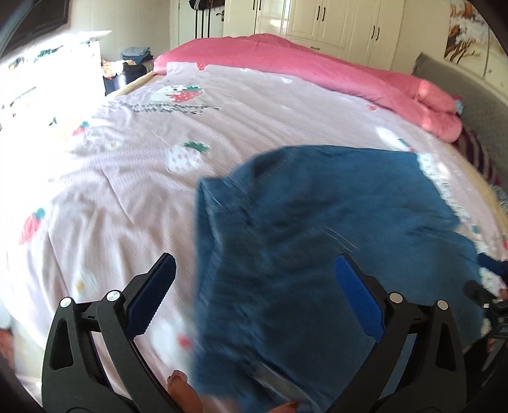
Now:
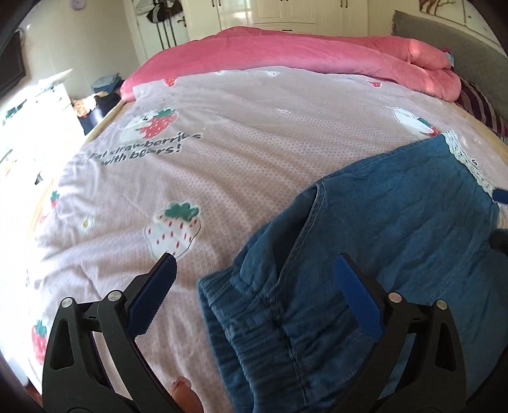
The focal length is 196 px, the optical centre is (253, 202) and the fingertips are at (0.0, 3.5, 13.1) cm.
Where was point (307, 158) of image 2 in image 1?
[291, 136]
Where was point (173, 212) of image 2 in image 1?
[190, 145]
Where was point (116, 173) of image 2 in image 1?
[147, 118]
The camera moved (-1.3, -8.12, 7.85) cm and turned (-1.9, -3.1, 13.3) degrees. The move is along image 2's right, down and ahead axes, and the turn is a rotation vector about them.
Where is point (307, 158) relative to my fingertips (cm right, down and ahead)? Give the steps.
Match in image 1: (291, 136)
Lens distortion: too large to triangulate
Estimated depth ≈ 23.3 cm
Right of the camera ≈ 6.6 cm
Down from the camera ≈ -5.6 cm
From the fingertips = (right, down, depth) − fingertips = (6.6, -5.6, 23.3) − (0.0, 3.5, 13.1) = (6.6, -9.1, 10.2) cm
Between the fingers? no
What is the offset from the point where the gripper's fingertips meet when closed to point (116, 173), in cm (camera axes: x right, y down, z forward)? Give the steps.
Match in image 1: (147, 118)
Lens distortion: too large to triangulate
Estimated depth ≈ 25.5 cm
Right of the camera ≈ -21.9 cm
Down from the camera ≈ -4.7 cm
From the fingertips = (right, down, depth) − fingertips = (-21.9, -4.7, 25.5) − (0.0, 3.5, 13.1) = (-21.9, -8.2, 12.4) cm
Between the fingers? no
